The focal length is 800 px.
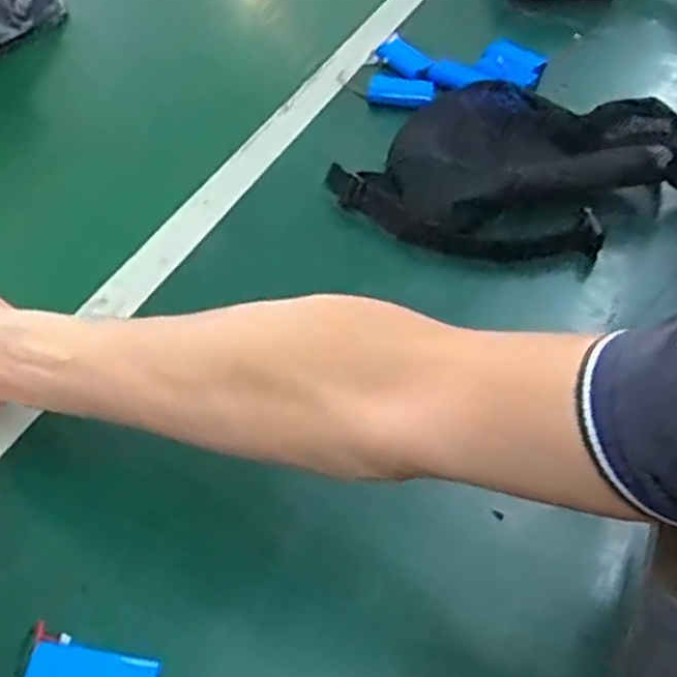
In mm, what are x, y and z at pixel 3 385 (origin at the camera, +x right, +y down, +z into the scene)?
(-195, 27, 468)

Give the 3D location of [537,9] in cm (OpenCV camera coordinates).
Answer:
(27.5, -45.3, 108.0)

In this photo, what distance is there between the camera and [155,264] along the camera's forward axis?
0.668 meters

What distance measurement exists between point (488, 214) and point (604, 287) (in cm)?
11.8

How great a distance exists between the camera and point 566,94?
1100 millimetres

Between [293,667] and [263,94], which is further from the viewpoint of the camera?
[263,94]

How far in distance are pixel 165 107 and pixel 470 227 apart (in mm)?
700

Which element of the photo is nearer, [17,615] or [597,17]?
[17,615]

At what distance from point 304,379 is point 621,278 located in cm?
39.4

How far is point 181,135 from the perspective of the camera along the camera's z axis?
4.180 feet

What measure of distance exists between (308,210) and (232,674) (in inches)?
20.38

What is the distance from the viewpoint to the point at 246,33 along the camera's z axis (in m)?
1.400

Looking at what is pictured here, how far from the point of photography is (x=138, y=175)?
1.238 m

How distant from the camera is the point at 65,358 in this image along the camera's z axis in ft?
1.474

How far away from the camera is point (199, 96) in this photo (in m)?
1.258

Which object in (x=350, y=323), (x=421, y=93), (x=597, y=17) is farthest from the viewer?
(x=597, y=17)

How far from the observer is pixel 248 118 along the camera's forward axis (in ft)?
4.438

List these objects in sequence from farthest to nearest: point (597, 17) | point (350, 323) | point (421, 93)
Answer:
1. point (597, 17)
2. point (421, 93)
3. point (350, 323)

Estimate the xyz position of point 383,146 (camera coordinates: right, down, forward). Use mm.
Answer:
(47, -203, 833)

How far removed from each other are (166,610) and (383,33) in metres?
0.917

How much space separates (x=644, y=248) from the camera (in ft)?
2.257

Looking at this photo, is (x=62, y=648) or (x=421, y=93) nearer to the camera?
(x=62, y=648)

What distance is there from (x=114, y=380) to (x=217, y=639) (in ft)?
0.514
